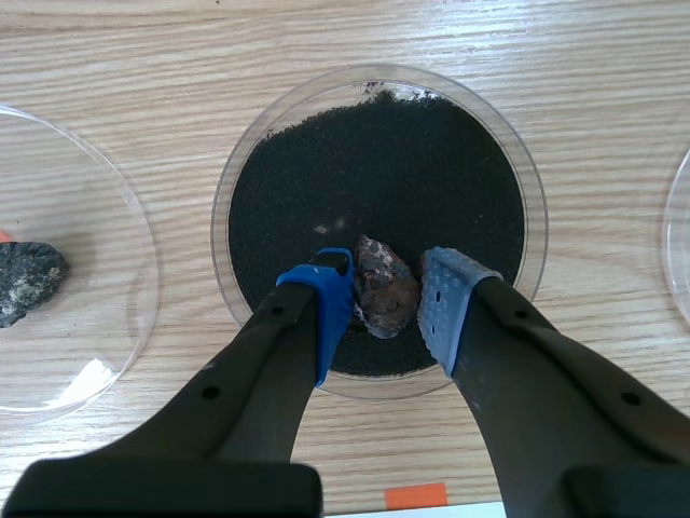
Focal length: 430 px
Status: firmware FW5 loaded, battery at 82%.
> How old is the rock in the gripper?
I can't tell its age from a photo.
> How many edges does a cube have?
Twelve edges
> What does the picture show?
A gripper with blue-tipped fingers holds a rough brown rock over a clear round dish of black granules on a wooden surface.
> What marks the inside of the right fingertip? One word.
Dots
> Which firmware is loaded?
FW5
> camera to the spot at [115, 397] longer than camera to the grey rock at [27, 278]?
yes
